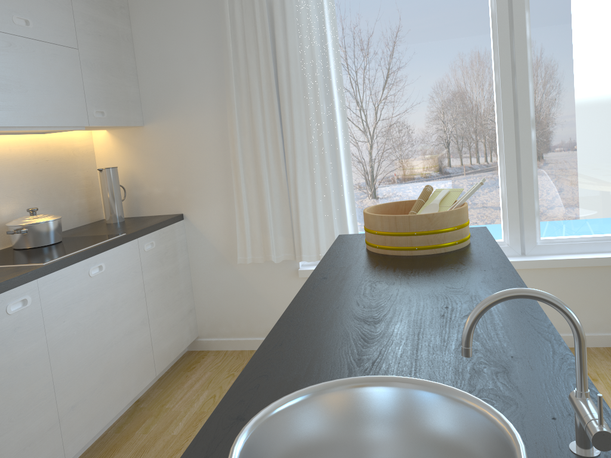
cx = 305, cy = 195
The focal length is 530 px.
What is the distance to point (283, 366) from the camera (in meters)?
1.01

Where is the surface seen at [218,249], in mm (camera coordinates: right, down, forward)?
(-574, 357, 3494)

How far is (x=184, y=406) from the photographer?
2.85 m

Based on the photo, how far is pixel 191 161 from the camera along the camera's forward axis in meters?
3.45

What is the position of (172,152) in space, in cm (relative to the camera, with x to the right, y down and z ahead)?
(-88, -28, 347)

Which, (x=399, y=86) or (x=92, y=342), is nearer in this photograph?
(x=92, y=342)

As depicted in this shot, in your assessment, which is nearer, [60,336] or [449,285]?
[449,285]

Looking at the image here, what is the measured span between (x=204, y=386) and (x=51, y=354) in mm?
1076

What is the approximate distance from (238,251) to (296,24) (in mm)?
1445

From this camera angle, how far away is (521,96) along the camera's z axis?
120 inches

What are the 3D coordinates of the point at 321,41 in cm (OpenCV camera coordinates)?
(9, -92, 316)

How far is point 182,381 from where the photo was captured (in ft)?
10.3

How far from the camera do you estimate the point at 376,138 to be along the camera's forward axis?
10.8 feet

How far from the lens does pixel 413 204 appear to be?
211 centimetres

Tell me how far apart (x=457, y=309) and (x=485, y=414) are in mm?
446

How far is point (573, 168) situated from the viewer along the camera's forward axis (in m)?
3.07

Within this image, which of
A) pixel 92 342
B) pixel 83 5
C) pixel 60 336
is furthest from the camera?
pixel 83 5

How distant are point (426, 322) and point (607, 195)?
2420 millimetres

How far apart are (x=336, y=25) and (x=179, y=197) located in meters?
1.49

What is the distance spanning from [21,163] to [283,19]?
169 cm

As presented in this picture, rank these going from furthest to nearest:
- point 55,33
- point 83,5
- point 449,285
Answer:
point 83,5
point 55,33
point 449,285

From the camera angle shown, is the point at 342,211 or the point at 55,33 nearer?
the point at 55,33

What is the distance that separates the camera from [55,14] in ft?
8.84
